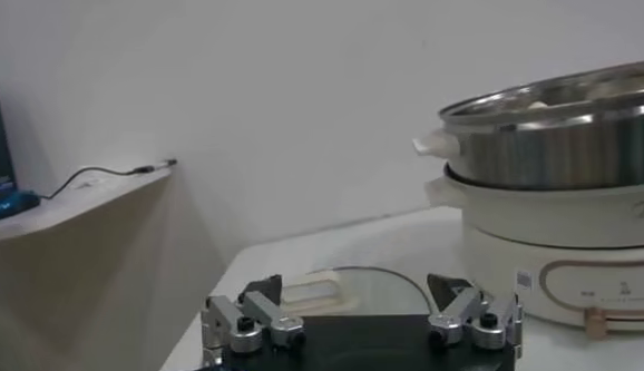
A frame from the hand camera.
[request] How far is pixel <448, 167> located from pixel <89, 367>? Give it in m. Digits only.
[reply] 0.998
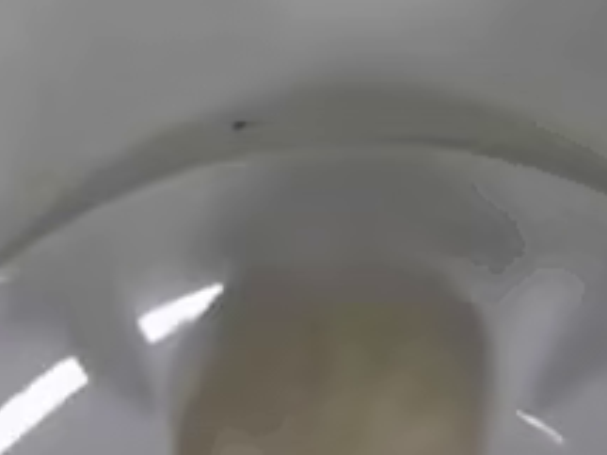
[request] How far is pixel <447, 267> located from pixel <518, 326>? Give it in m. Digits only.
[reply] 0.026
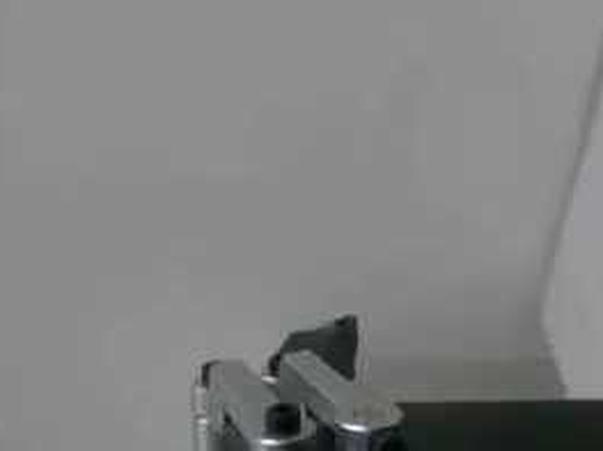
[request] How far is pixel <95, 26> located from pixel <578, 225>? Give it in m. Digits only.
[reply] 0.452
